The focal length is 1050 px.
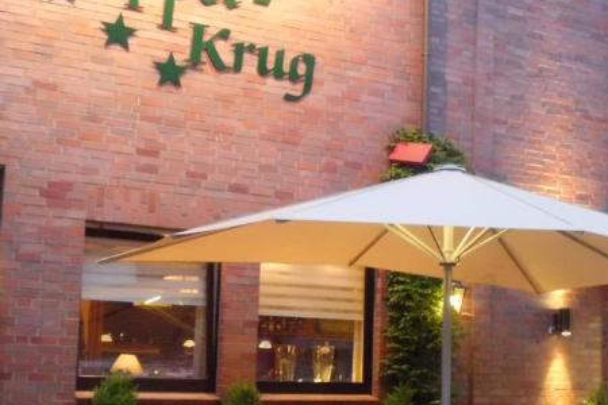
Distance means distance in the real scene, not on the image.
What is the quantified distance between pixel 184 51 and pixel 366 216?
402 centimetres

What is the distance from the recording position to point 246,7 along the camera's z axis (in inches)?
410

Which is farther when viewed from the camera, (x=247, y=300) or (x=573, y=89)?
(x=573, y=89)

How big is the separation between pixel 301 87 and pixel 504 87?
254 cm

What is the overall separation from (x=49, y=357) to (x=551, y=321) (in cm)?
542

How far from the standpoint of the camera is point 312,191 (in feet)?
34.3

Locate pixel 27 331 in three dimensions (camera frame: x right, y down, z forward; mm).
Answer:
(-2314, 1097, 9212)

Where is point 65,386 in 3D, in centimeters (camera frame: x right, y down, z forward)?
(-202, 158, 927)

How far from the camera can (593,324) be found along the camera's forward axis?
11.8 meters

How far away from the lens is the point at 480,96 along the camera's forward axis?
11.5 metres

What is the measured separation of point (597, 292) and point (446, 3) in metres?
3.72

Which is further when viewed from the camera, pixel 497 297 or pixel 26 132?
pixel 497 297

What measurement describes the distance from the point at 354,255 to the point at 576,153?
443 centimetres

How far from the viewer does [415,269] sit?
356 inches

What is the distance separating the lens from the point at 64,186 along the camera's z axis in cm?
950

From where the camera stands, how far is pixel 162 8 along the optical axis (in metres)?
10.1

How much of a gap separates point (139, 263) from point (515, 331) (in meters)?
4.08

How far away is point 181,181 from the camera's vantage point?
993cm

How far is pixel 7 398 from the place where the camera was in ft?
29.8

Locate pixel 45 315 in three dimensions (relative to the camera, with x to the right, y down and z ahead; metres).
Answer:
(-2.19, 0.97, 9.30)
